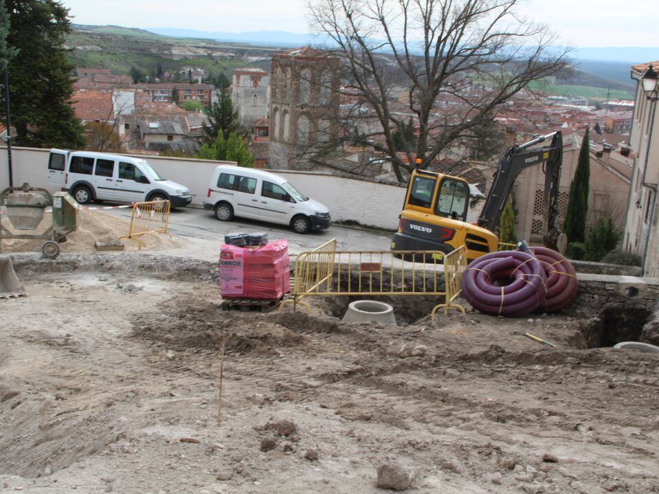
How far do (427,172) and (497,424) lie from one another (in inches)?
367

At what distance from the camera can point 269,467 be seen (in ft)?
18.8

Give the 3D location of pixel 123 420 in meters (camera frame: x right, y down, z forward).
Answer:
(-1.99, 1.67, 6.68)

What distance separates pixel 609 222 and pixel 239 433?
23.4m

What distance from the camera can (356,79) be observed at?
30153mm

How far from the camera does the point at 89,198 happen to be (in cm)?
2309

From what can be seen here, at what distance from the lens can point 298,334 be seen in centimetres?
987

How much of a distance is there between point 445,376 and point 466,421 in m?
1.52

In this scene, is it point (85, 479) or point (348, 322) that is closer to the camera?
point (85, 479)

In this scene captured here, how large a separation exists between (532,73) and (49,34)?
20309mm

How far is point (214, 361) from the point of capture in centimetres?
903

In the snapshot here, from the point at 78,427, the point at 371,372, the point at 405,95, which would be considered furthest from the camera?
the point at 405,95

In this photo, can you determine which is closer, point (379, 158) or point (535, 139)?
point (535, 139)

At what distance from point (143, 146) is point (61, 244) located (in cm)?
6150

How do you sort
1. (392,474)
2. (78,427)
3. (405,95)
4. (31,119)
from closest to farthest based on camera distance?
(392,474), (78,427), (31,119), (405,95)

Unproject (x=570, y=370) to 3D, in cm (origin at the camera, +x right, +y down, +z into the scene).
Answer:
(292, 150, 825)

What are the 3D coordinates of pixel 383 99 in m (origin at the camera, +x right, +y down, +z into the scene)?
(2.39, -6.57, 30.50)

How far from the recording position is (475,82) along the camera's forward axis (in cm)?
3142

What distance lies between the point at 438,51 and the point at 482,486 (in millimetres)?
26893

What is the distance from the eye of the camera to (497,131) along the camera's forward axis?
98.3 feet

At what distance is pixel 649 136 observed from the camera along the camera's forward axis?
1887 centimetres

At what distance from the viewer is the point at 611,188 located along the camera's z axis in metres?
33.6

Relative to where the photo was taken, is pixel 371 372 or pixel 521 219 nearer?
pixel 371 372
